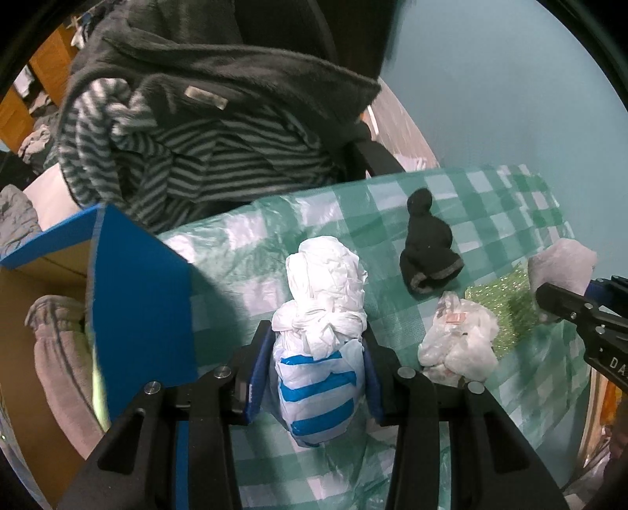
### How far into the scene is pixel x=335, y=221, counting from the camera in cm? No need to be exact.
21 cm

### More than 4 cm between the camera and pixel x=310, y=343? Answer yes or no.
yes

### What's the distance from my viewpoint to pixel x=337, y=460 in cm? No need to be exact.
15 cm

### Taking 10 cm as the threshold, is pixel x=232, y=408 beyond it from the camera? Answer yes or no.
no

